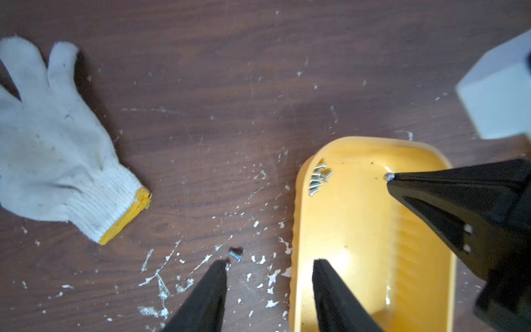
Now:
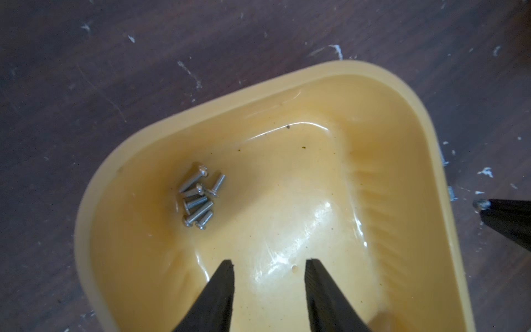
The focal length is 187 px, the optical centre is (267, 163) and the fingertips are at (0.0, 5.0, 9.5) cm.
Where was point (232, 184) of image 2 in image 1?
[334, 179]
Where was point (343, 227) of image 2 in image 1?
[381, 237]
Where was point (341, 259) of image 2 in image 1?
[373, 256]
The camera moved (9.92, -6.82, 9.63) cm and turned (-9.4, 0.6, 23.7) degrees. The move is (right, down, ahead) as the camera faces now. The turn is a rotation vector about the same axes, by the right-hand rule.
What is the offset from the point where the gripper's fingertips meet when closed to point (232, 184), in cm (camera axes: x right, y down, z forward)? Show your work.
Match in image 1: (334, 179)
Lens distortion: small
Corrected for the turn = (334, 179) rotated by (9.4, -0.6, -23.7) degrees = (327, 121)
Parallax in x = 327 - 232 = 95 px
Pixels from centre = 327 - 267 = 60 px
Depth = (focal length × move right - pixels from centre × move ahead) / parallax = (187 × 9.92 - 60 × 9.63) / 95 = (1855.04 - 577.8) / 95 = 1277.24 / 95 = 13.4 cm
Right of the camera = (x - centre x) × depth / focal length = (232 - 267) × 13.4 / 187 = -2.5 cm
Down from the camera = (y - centre y) × depth / focal length = (184 - 163) × 13.4 / 187 = 1.5 cm
Offset = (right, down, depth) - fingertips = (-2.5, 1.5, 13.4) - (0.0, 5.0, 9.5) = (-2.5, -3.5, 3.9) cm
Between the fingers? no
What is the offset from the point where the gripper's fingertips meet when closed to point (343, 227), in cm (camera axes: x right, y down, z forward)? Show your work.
Match in image 1: (381, 237)
Lens distortion: small
Corrected for the turn = (381, 237) rotated by (9.4, -0.6, -23.7) degrees = (388, 155)
Parallax in y = 155 - 227 = -72 px
Pixels from centre = 155 - 163 = -8 px
Depth = (focal length × move down - pixels from centre × move ahead) / parallax = (187 × (-6.82) - (-8) × 9.63) / (-72) = (-1275.34 - (-77.04)) / (-72) = -1198.3 / (-72) = 16.6 cm
Right of the camera ≈ 6.8 cm
Down from the camera ≈ 5.3 cm
Offset = (right, down, depth) - fingertips = (6.8, 5.3, 16.6) - (0.0, 5.0, 9.5) = (6.8, 0.3, 7.1) cm
Between the fingers? no
